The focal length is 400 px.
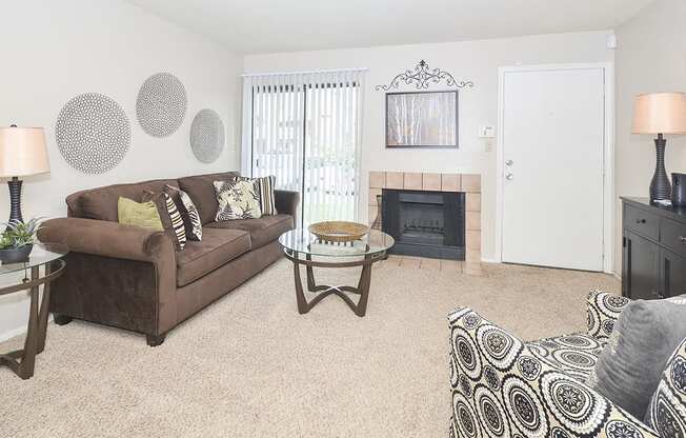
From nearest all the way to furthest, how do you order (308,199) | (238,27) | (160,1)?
(160,1)
(238,27)
(308,199)

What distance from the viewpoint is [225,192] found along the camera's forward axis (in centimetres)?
390

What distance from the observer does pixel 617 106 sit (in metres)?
3.74

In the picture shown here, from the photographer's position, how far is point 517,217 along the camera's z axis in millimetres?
4152

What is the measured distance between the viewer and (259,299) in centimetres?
309

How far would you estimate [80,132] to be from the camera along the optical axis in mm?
2828

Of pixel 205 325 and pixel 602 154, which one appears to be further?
pixel 602 154

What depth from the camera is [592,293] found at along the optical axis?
1.48m

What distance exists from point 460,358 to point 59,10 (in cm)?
324

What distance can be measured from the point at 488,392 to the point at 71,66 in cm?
321

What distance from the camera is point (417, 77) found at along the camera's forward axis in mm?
4344

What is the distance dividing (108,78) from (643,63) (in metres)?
4.25

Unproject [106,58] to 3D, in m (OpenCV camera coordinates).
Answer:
(-1.80, -1.22, 3.04)

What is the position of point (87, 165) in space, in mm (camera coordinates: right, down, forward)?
(-1874, -390, 2920)

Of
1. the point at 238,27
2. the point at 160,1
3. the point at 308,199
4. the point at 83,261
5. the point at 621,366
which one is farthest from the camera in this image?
the point at 308,199

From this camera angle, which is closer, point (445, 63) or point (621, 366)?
point (621, 366)

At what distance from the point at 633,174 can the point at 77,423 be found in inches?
165

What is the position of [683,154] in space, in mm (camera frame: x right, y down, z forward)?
(2309, -439, 2697)

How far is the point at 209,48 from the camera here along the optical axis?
4281 millimetres

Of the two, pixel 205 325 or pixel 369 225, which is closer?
pixel 205 325

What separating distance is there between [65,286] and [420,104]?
3588mm

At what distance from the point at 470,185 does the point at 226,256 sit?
2.56m

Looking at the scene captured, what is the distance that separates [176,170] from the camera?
3873 millimetres
